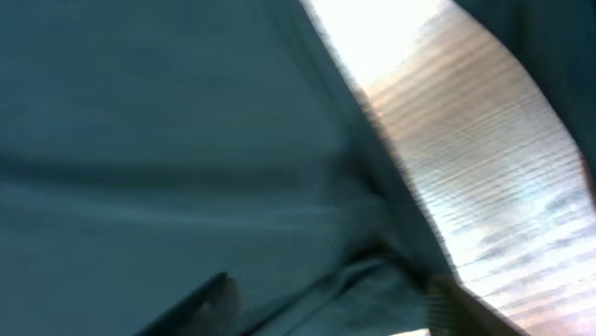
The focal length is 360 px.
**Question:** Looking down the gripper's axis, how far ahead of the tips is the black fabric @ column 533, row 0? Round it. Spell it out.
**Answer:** Seven centimetres.

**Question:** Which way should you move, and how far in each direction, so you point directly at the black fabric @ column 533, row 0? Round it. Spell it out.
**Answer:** Seven centimetres to the right / seven centimetres up.

